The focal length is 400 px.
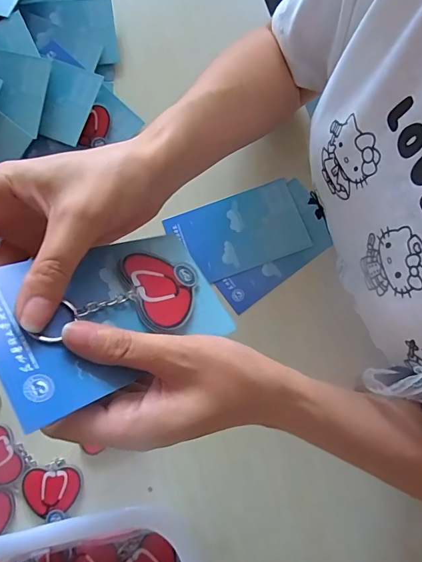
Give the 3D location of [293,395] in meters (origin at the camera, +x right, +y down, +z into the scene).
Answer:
(0.045, 0.061, 0.215)

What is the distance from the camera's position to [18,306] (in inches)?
7.19

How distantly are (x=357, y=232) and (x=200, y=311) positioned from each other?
5.02 inches

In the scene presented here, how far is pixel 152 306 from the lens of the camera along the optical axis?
22.7 cm

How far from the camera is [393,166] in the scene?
235 mm

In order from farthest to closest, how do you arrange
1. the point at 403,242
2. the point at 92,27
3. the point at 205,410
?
the point at 92,27, the point at 403,242, the point at 205,410

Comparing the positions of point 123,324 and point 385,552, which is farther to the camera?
point 385,552

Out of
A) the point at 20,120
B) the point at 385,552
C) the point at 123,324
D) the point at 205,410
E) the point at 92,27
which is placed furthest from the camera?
the point at 92,27

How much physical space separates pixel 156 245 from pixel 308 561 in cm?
30.0

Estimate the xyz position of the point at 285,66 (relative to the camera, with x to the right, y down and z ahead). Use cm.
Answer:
(6.5, -18.7, 33.4)

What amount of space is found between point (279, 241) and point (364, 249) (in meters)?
0.129

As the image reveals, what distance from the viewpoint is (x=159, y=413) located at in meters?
0.189

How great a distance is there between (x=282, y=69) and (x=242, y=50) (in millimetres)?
38

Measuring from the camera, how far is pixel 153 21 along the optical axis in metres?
0.475

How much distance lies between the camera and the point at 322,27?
0.950 feet

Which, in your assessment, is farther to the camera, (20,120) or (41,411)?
(20,120)

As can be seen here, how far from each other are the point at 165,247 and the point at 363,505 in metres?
0.293

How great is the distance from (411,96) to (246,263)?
8.52 inches

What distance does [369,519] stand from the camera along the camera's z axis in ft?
1.159

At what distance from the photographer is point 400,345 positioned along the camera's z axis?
0.856 feet

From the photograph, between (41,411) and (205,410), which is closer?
(41,411)

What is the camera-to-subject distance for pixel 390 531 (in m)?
0.349

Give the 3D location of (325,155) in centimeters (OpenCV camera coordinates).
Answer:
(8.5, -9.3, 28.5)
